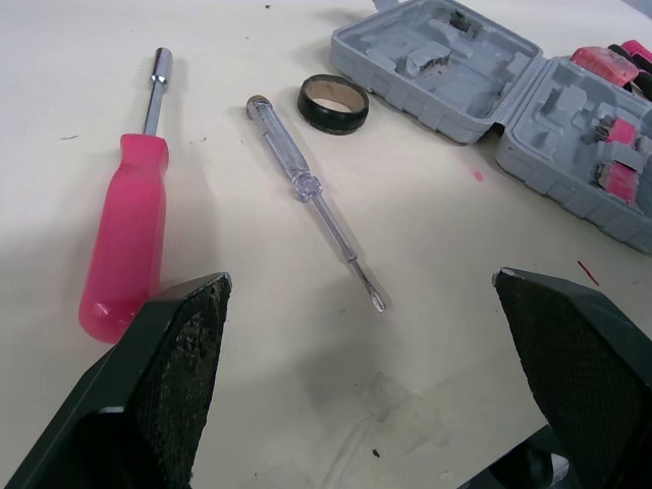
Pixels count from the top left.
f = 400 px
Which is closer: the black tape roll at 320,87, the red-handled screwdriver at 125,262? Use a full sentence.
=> Between the black tape roll at 320,87 and the red-handled screwdriver at 125,262, the one more in the foreground is the red-handled screwdriver.
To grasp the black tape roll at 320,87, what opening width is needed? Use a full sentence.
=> To fit around the black tape roll at 320,87, the fingers should spread 3.7 centimetres.
